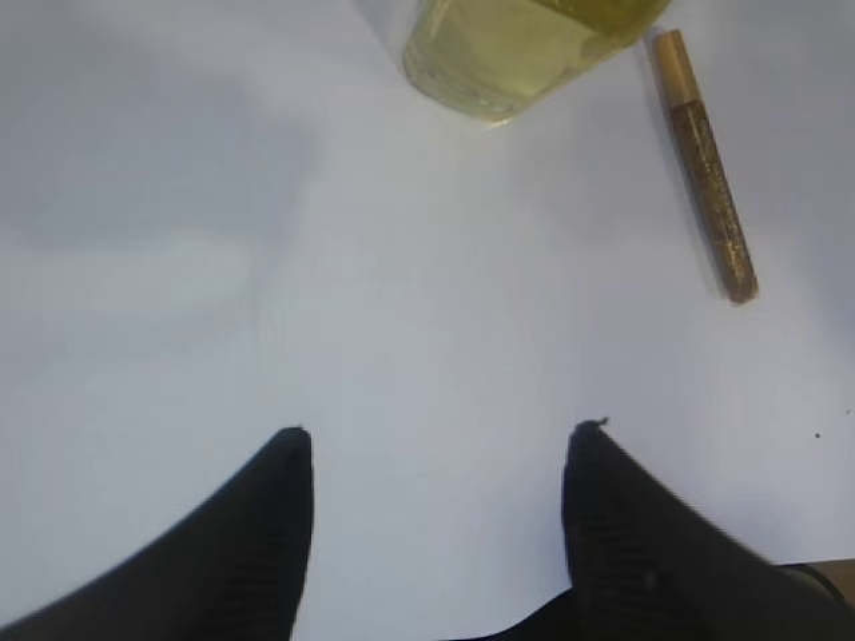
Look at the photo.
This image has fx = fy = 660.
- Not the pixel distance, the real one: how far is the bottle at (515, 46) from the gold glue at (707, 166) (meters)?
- Straight line: 0.150 m.
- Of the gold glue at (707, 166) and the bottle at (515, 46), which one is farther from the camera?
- The gold glue is more distant.
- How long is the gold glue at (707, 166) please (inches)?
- I'd say 5.1 in.
